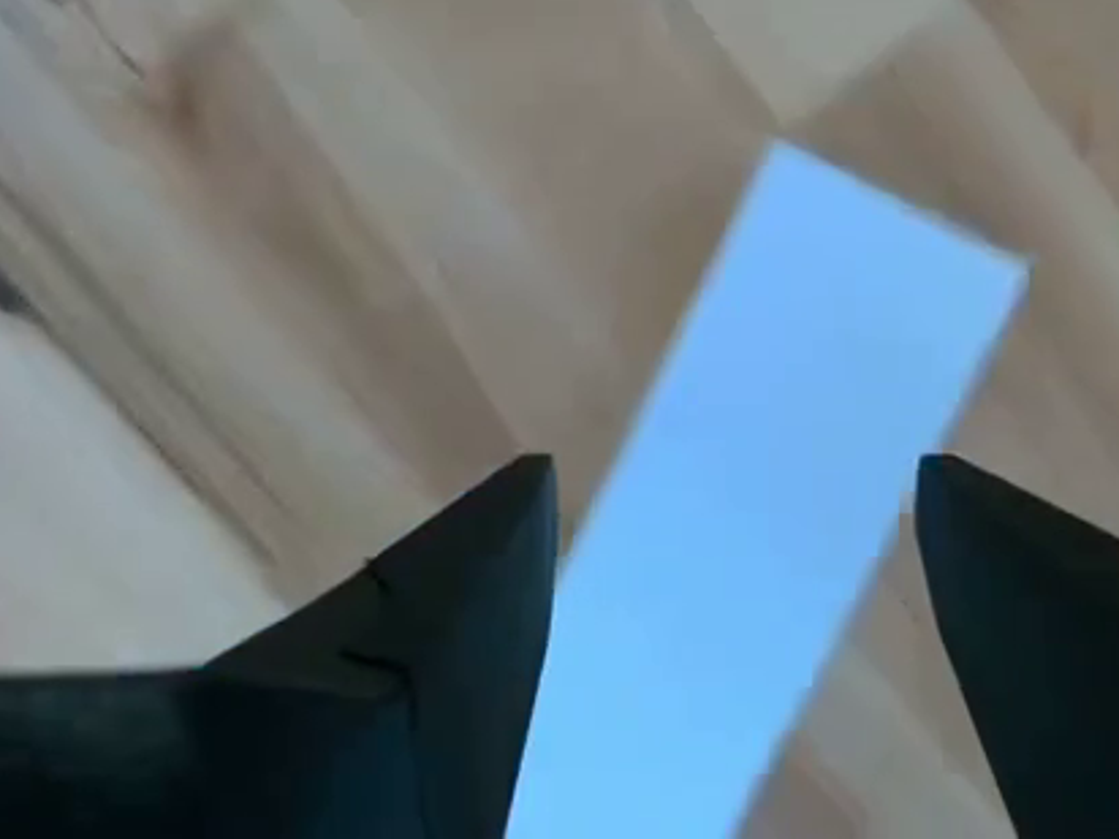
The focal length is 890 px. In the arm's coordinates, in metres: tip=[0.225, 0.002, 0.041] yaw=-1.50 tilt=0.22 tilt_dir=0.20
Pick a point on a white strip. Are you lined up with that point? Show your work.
White strip: at (840, 332)
Going straight down, the gripper lands at: (751, 469)
Error right in the image ≈ 0.011 m
Error up in the image ≈ 0.019 m
Image right, in the arm's axes = (cos(yaw), sin(yaw)) = (cos(-1.50), sin(-1.50)) = (0.071, -0.997)
Image up, in the arm's axes = (-sin(yaw), cos(yaw)) = (0.997, 0.071)
Move = error right · image right + error up · image up = 0.011 · (0.071, -0.997) + 0.019 · (0.997, 0.071) = (0.020, -0.010) m
New position = tip + move = (0.225, 0.002) + (0.020, -0.010) = (0.245, -0.008) m
Length of the move = √(0.020² + (-0.010)²) = 0.022 m
Lined up (within 0.02 m)? 0.022 ≥ 0.02, so no
